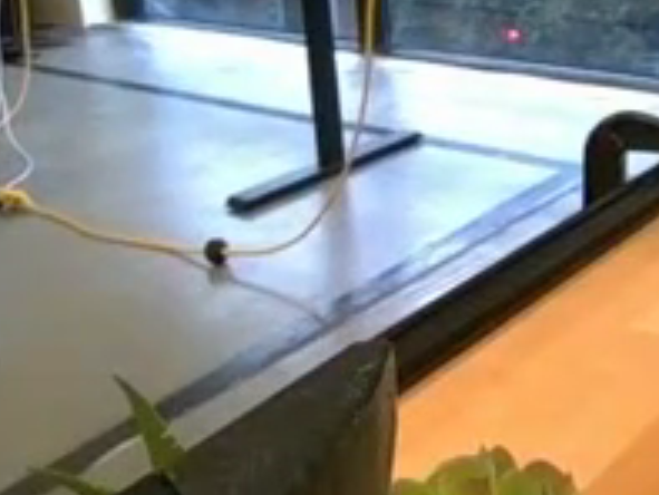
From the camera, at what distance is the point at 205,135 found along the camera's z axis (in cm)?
348.2

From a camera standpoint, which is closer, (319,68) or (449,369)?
(449,369)

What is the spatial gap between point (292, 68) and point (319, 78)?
1.023 metres

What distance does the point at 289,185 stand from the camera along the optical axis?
9.816ft

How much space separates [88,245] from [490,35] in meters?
1.670

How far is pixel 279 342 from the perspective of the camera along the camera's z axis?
2.206 metres

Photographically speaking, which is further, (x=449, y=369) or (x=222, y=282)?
(x=222, y=282)

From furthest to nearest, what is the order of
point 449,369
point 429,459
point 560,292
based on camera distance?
point 560,292 > point 449,369 > point 429,459

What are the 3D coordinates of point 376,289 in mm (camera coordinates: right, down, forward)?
(110, 91, 2390)

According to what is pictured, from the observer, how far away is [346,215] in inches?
110.69

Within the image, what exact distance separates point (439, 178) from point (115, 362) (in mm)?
1142

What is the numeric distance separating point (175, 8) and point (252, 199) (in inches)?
72.20

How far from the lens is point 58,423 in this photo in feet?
6.600

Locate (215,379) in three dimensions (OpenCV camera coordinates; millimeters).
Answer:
(-201, 244, 2091)

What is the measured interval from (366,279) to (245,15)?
7.053ft

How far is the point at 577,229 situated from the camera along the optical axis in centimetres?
57.6

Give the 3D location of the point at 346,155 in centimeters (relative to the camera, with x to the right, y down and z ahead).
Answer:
(5.7, -26.2, 311.6)

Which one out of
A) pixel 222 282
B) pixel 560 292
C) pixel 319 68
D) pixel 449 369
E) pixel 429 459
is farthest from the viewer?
pixel 319 68

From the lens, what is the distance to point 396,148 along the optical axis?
326.6cm

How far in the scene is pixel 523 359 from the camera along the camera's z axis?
485 millimetres

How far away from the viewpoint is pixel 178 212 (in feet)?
9.433

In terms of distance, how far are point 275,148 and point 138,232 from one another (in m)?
0.684

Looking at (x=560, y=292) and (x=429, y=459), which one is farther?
(x=560, y=292)
